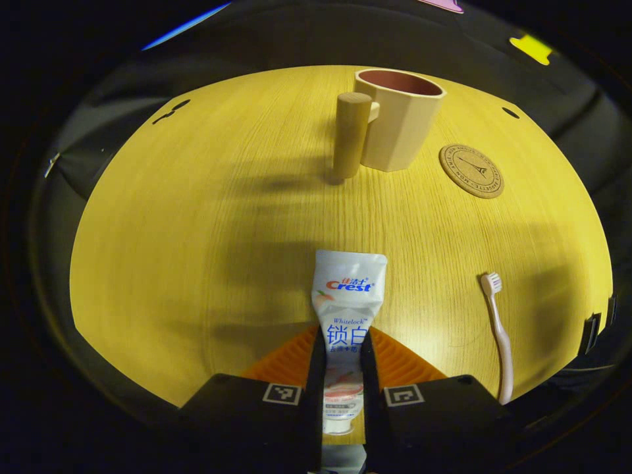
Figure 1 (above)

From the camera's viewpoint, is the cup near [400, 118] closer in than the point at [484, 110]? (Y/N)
Y
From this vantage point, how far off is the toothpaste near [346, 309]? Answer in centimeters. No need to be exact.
13 cm
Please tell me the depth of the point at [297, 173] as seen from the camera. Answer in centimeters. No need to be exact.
21 cm
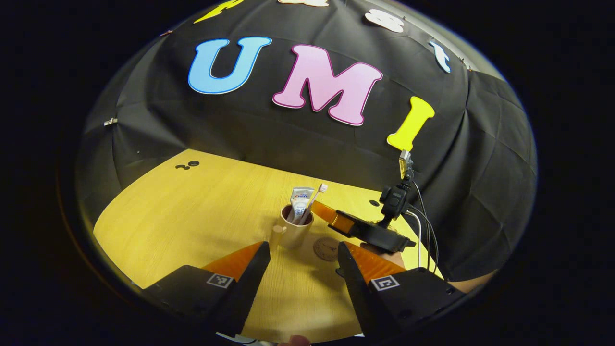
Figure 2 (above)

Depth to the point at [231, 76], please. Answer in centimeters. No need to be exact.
39 cm
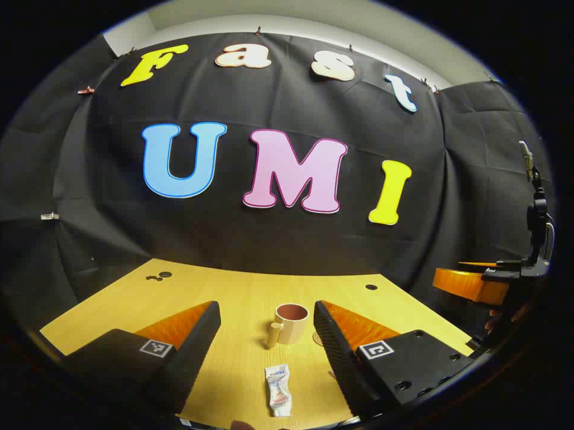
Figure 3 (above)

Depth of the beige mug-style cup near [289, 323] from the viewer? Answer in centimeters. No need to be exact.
34 cm
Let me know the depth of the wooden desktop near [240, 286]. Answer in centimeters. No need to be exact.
62 cm
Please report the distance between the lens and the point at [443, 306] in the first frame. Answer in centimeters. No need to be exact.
14 cm
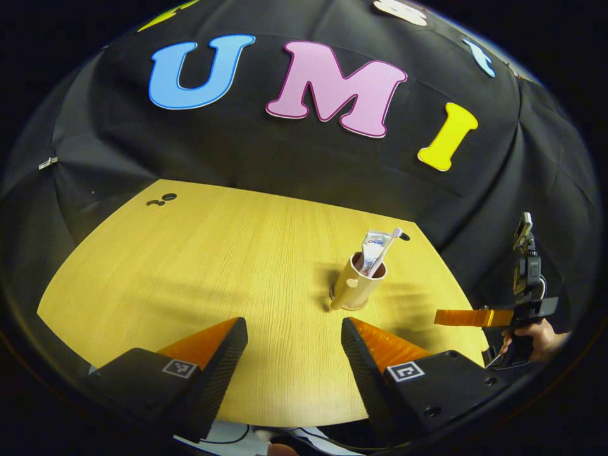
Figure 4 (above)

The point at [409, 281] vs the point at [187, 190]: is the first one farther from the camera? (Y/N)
N
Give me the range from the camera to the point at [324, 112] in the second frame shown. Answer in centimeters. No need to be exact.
53 cm
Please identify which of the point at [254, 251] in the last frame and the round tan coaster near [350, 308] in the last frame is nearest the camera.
The round tan coaster near [350, 308] in the last frame
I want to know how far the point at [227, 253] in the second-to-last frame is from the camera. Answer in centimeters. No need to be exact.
73 cm
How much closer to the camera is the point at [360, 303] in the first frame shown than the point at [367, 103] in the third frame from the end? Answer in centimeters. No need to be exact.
37 cm
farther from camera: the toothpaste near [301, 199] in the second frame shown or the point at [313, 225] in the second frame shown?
The point at [313, 225] in the second frame shown
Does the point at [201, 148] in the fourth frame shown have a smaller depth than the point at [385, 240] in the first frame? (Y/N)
N
